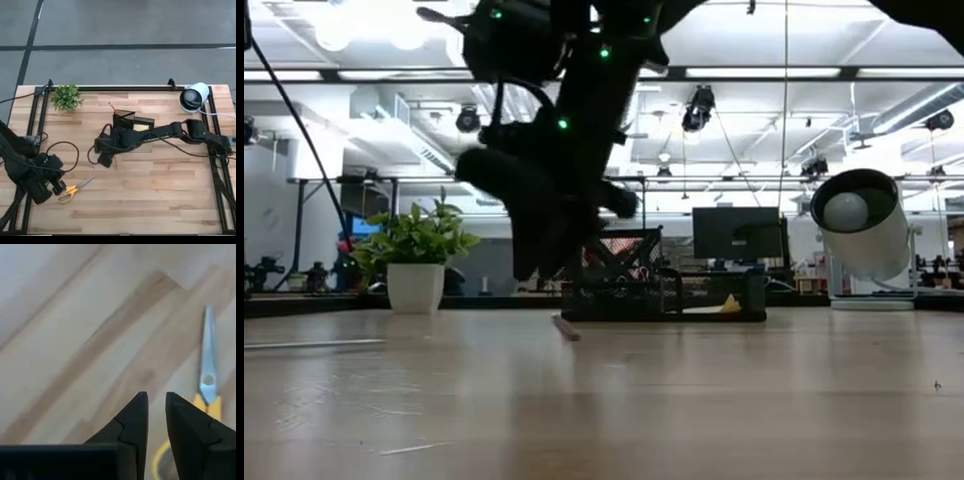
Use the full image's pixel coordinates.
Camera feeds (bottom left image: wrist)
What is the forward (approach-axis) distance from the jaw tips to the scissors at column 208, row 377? 0.10 metres
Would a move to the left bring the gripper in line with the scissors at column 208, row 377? no
